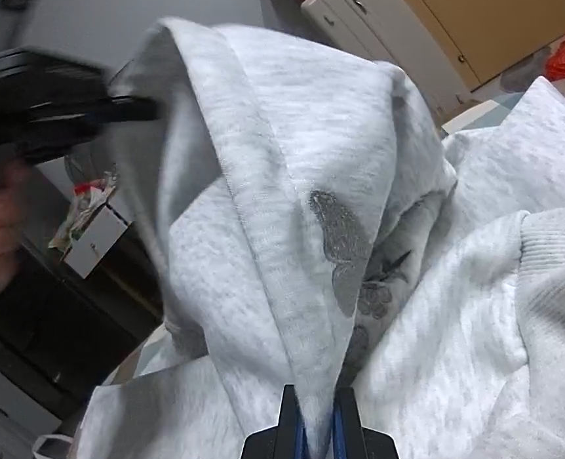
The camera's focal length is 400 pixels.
Determine the distance from the surface at column 66, row 401 to the surface at column 67, row 18.
Answer: 90.6 inches
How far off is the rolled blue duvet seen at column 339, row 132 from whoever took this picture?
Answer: not in this picture
